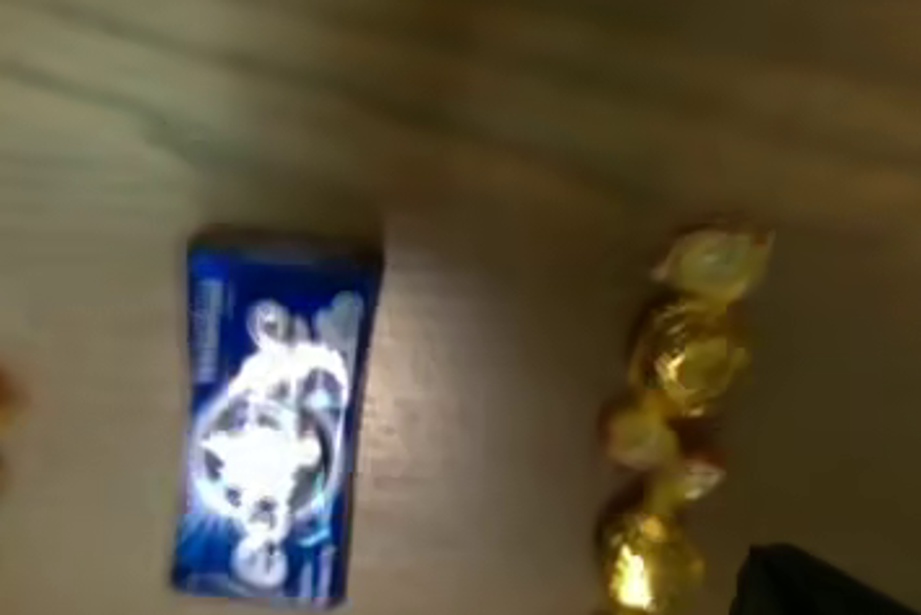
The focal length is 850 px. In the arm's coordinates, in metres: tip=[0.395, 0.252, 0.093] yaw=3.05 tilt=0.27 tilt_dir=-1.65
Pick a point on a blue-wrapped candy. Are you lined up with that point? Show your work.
Blue-wrapped candy: pixel (276, 452)
Where the gripper would land: (355, 353)
Offset right in the picture ≈ -0.015 m
Offset up in the picture ≈ -0.021 m
Picture right, in the arm's axes = (cos(yaw), sin(yaw)) = (cos(3.05), sin(3.05)) = (-0.996, 0.091)
Picture up, in the arm's axes = (-sin(yaw), cos(yaw)) = (-0.091, -0.996)
Move = offset right × picture right + offset up × picture up = -0.015 × (-0.996, 0.091) + (-0.021) × (-0.091, -0.996) = (0.017, 0.020) m
New position = tip + move = (0.395, 0.252) + (0.017, 0.020) = (0.412, 0.272) m
Length of the move = √(0.017² + 0.020²) = 0.026 m
Lined up (within 0.02 m)? 0.026 ≥ 0.02, so no
